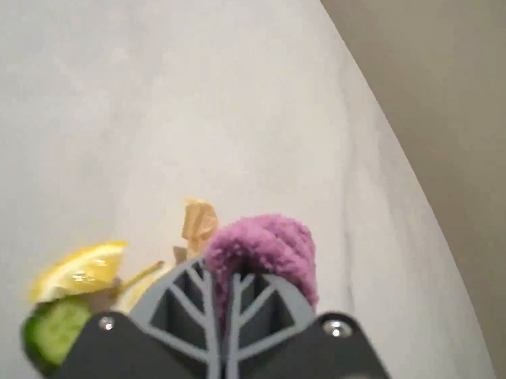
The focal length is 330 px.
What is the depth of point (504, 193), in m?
0.73
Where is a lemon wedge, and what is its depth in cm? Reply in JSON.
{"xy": [90, 269], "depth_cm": 11.3}
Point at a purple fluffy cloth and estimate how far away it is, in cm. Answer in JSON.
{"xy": [266, 244], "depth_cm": 9.6}
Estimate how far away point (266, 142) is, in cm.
26.5
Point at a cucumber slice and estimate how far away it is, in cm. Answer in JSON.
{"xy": [51, 329], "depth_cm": 9.8}
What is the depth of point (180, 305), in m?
0.08
